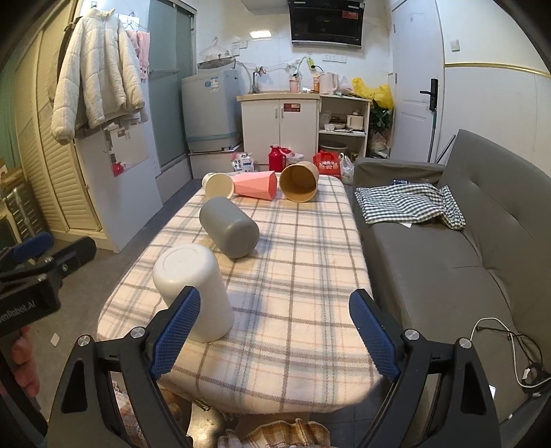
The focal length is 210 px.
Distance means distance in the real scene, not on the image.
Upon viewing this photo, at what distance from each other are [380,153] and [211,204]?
2.178m

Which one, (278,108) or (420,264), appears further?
(278,108)

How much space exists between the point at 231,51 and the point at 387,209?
2261mm

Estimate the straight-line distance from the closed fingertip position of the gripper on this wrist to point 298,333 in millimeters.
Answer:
130

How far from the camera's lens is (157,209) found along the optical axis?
1.521 metres

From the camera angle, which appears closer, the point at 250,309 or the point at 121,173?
the point at 250,309

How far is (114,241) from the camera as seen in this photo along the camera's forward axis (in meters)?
1.070

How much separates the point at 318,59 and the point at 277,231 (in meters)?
2.217

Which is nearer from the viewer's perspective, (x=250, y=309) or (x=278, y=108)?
(x=250, y=309)

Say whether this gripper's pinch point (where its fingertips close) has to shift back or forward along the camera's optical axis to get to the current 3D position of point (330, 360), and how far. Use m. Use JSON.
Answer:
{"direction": "forward", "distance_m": 0.066}

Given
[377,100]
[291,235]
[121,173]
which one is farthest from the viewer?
[377,100]

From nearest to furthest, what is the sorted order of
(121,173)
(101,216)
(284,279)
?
(284,279) → (101,216) → (121,173)

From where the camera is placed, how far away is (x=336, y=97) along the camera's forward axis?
5.203ft

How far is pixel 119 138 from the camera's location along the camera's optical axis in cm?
98.5

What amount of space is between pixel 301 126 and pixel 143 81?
1.426 m

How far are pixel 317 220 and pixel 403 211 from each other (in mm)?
587

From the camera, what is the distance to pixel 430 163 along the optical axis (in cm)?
94.1

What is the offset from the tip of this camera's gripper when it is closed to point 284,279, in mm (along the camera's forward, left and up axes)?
(170, -11, -32)

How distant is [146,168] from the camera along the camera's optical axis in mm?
1333

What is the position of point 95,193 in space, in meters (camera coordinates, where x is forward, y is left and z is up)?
(0.873, 1.028, 0.217)

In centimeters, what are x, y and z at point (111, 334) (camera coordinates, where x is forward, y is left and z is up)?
(20.3, 22.9, -14.3)

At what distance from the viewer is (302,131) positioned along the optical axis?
177.9 centimetres

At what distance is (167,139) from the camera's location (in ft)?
5.232

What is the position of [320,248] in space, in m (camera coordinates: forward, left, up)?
(0.352, -0.074, -0.028)

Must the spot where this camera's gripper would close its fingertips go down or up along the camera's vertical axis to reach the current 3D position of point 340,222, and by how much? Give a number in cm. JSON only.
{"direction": "up", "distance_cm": 5.5}

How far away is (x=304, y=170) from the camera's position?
0.493m

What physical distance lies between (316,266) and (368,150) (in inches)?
83.69
